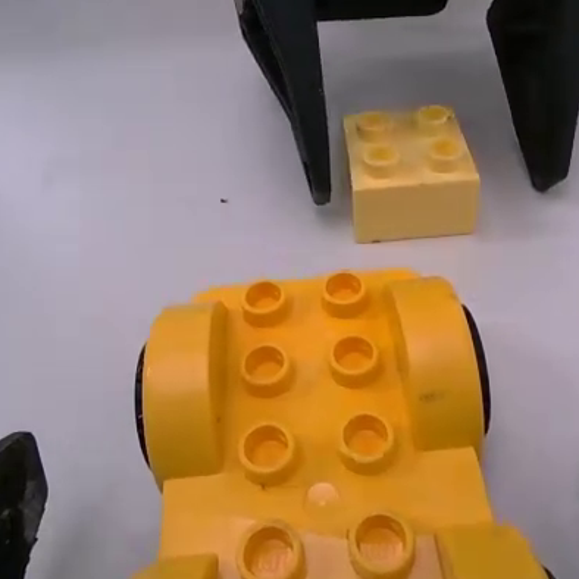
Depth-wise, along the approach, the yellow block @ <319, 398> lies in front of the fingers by 0.012 m.
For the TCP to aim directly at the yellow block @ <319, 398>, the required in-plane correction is 0.000 m to the left and 0.003 m up.
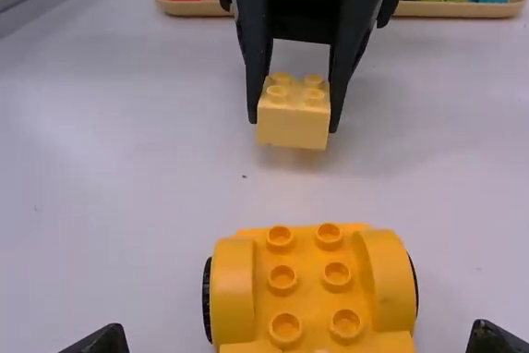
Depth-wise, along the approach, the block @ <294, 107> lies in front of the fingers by 0.092 m.
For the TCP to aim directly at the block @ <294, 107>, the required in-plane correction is 0.002 m to the left and 0.043 m up.
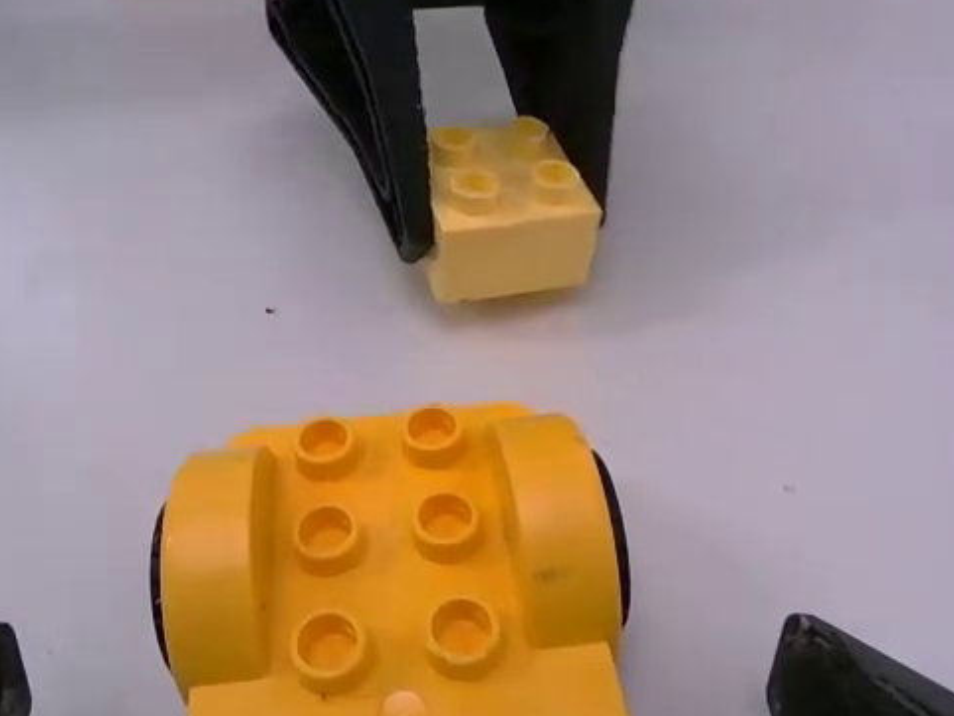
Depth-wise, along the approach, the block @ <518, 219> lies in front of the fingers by 0.080 m.
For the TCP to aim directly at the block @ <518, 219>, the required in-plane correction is 0.023 m to the right and 0.034 m up.
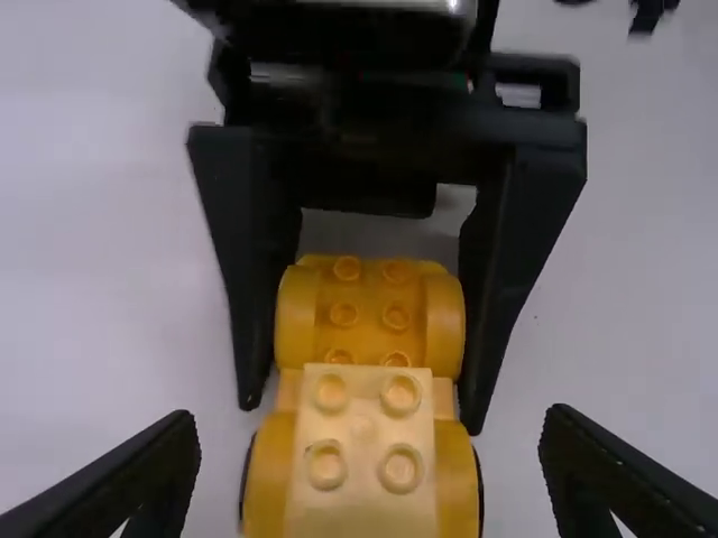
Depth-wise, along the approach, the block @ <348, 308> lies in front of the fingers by 0.049 m.
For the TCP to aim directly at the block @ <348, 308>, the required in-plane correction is 0.007 m to the left and 0.002 m up.
